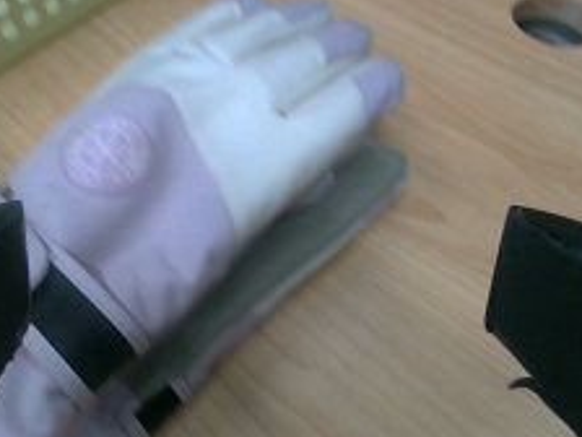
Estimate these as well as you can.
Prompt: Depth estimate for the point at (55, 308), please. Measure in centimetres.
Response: approximately 14.7 centimetres

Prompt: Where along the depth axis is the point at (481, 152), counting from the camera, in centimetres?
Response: approximately 29.1 centimetres

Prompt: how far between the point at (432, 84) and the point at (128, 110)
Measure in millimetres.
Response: approximately 187 millimetres

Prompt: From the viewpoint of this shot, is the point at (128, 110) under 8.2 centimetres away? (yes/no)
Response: no

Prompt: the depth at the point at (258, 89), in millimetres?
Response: approximately 203 millimetres

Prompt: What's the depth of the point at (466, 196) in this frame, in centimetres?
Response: approximately 27.4 centimetres

